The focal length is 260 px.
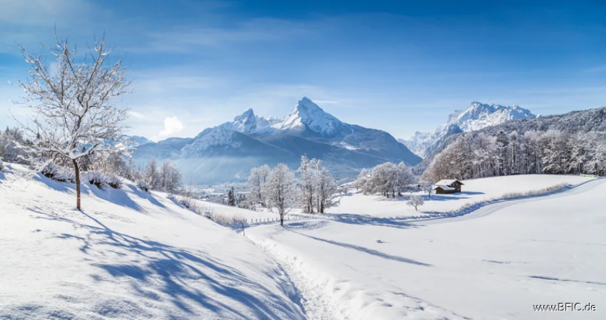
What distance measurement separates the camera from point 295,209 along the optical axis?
65.8 m

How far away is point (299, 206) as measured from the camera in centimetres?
6106

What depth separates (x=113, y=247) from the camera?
5.77m

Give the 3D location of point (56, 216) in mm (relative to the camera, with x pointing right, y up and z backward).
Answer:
(-6904, -1591, -7391)

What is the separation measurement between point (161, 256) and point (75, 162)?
7270 millimetres

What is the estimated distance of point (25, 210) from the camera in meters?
7.19

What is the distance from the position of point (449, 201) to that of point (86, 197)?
204ft

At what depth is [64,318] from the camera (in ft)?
8.80

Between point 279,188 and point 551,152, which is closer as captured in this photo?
point 279,188

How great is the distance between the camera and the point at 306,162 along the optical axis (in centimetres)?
5059

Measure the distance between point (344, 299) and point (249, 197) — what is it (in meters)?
68.8

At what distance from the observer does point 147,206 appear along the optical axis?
15.7 m

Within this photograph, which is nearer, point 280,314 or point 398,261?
point 280,314

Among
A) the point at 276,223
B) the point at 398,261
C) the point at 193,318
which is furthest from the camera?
the point at 276,223

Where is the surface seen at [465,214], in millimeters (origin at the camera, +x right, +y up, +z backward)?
(24576, -8277, -39875)

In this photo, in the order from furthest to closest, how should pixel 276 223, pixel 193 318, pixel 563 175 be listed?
pixel 563 175 → pixel 276 223 → pixel 193 318

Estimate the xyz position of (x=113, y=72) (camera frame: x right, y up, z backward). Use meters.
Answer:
(-7.68, 3.53, -10.69)

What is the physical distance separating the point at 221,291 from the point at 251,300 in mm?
669

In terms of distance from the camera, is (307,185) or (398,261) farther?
(307,185)

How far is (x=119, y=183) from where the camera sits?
1680cm

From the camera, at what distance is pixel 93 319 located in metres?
2.85

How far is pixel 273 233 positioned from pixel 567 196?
5250 centimetres

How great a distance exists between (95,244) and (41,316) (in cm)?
357
